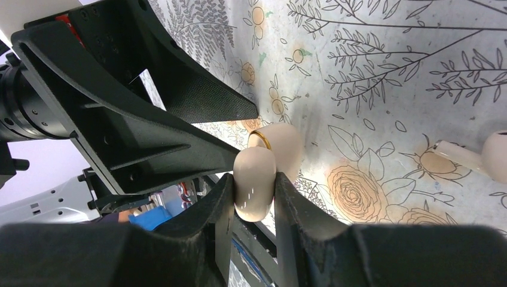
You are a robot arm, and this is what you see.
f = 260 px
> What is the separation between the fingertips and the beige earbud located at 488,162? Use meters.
My estimate: 0.102 meters.
